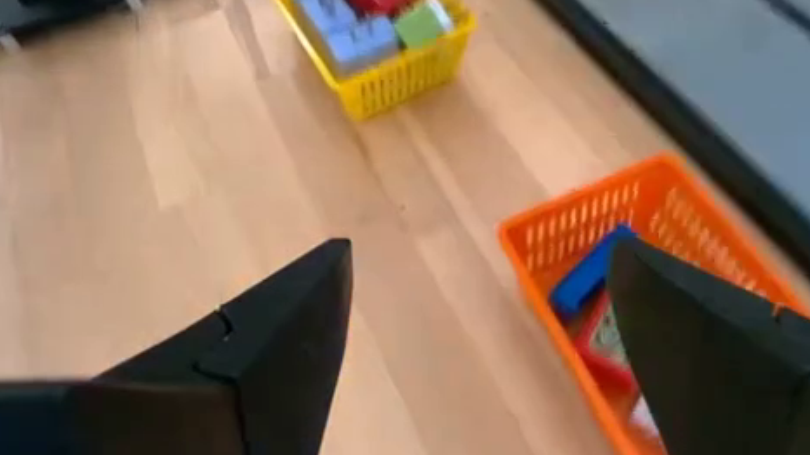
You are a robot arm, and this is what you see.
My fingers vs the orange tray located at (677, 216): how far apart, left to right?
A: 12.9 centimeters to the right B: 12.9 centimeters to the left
A
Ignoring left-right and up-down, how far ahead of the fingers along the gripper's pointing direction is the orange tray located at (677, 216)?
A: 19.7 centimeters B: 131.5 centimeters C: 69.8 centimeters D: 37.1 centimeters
A
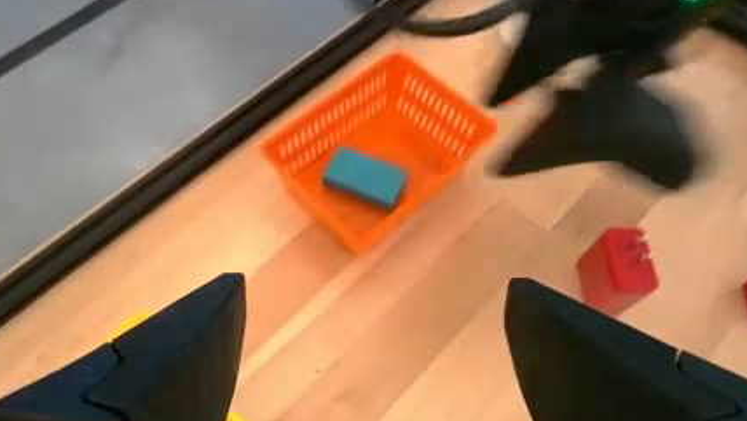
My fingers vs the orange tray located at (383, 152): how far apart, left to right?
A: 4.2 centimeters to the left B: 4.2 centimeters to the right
B
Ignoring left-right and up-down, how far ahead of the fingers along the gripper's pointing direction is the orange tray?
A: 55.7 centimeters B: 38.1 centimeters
B
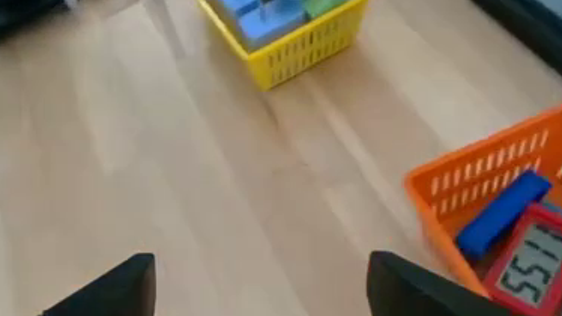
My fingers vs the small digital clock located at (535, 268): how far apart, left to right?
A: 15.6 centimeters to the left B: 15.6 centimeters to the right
B
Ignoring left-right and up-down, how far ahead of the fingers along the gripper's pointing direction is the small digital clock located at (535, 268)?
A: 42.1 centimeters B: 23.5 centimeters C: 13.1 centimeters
C
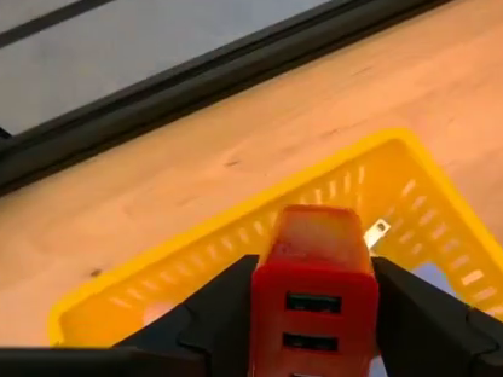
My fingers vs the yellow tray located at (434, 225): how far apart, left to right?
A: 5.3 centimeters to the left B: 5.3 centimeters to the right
B
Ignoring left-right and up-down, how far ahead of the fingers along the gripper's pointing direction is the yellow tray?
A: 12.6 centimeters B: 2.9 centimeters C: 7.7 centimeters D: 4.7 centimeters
D
